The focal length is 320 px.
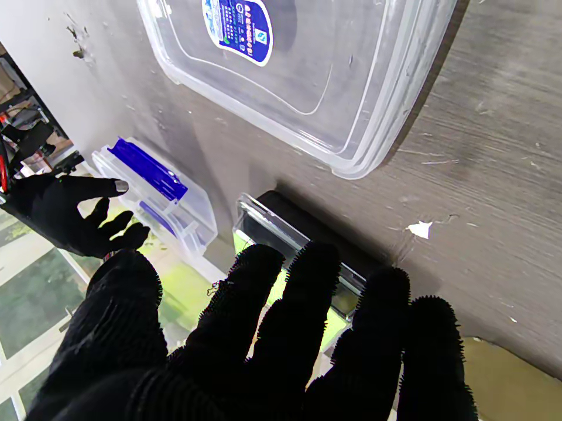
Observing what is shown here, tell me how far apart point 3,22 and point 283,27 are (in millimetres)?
677

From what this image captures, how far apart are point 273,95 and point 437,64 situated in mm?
90

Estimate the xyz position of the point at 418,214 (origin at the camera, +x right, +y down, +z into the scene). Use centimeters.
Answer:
(8.3, 0.3, 20.9)

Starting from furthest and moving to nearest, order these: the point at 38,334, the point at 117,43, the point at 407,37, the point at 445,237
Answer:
the point at 38,334
the point at 117,43
the point at 445,237
the point at 407,37

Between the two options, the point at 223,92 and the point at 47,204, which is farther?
the point at 47,204

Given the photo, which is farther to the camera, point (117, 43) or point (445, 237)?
point (117, 43)

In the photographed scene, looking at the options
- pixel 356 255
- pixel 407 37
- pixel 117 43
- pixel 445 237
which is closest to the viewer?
pixel 407 37

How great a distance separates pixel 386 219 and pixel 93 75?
16.89 inches

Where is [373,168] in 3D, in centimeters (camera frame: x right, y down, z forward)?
(5.3, -2.4, 19.6)

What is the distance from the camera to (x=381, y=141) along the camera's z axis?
17.4 centimetres

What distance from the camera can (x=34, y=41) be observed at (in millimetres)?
485

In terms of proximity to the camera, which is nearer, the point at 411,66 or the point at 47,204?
the point at 411,66

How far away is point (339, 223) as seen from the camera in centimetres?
27.0

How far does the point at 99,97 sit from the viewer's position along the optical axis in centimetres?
46.7

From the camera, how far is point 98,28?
328mm

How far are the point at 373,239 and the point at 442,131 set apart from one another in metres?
0.109

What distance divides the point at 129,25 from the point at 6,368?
2.104 ft

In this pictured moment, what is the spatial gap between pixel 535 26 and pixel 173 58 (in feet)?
0.707

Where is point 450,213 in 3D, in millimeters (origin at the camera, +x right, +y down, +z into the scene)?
(94, 2, 192)

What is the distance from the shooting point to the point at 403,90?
0.149 meters

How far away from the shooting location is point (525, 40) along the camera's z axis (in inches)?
4.82

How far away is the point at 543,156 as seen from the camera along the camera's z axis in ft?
0.471

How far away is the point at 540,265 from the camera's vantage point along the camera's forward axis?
0.178 metres
